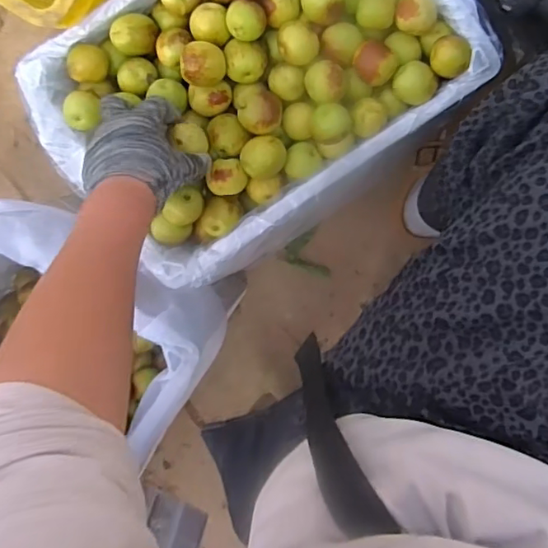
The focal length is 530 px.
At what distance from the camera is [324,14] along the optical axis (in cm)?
49.3

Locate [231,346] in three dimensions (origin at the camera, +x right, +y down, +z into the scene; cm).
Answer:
(-5.4, 9.8, 86.3)

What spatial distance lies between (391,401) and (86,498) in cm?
23.0

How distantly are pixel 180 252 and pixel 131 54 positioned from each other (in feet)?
0.70

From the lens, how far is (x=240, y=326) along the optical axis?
85.7 cm

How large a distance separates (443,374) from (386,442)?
60 mm

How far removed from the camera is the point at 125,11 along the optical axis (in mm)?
529

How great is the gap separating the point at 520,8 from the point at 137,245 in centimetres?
43.3

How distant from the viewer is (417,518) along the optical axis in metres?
0.35

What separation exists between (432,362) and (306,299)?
1.488 ft

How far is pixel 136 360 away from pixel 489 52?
1.796 feet

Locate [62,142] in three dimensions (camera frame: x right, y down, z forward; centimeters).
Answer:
(-21.4, -14.3, 57.5)

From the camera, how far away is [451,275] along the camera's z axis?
39.1cm

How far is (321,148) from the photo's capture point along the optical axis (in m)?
0.55

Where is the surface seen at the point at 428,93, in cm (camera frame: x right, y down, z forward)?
(15.8, -18.4, 50.1)

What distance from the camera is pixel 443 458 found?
36.1cm

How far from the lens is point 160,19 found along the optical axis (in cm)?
54.7

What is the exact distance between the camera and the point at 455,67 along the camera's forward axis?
1.569ft
